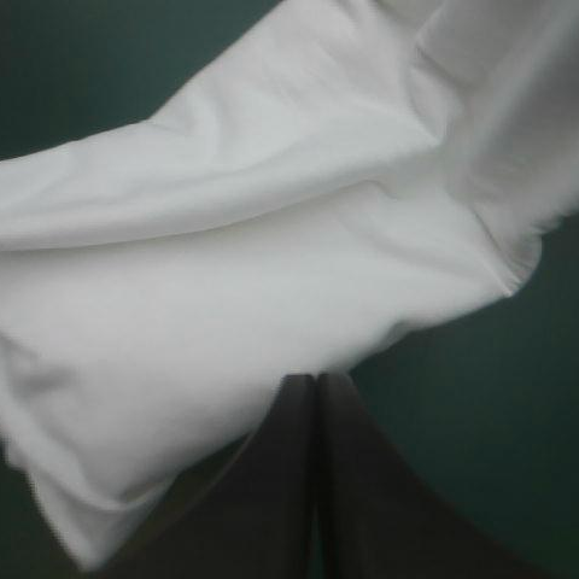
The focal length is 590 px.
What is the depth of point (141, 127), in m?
0.261
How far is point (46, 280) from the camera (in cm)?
24.3
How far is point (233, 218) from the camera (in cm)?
24.8
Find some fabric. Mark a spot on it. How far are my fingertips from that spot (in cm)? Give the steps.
Where the fingertips would meet: at (322, 416), depth ≈ 12.0 cm
Fabric: at (224, 202), depth ≈ 24.5 cm
Ahead = object depth − fingertip depth = 24.5 − 12.0 = 12.5 cm
Right of the fingertips ≈ -3.8 cm
Down from the fingertips ≈ -5.5 cm
Straight-line distance = √(ahead² + right² + down²) = √(12.5² + (-3.8)² + (-5.5)²) = 14.2 cm
